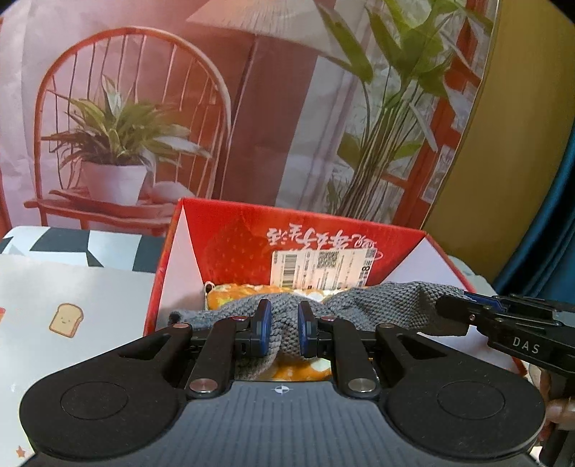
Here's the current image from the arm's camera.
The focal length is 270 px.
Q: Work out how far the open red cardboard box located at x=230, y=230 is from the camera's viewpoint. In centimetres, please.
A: approx. 27.0 cm
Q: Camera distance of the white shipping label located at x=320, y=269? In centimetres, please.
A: approx. 31.9 cm
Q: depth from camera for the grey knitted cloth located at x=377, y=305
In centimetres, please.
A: approx. 22.8 cm
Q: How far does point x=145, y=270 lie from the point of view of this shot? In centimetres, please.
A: approx. 32.5 cm
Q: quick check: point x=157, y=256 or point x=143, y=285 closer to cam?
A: point x=143, y=285
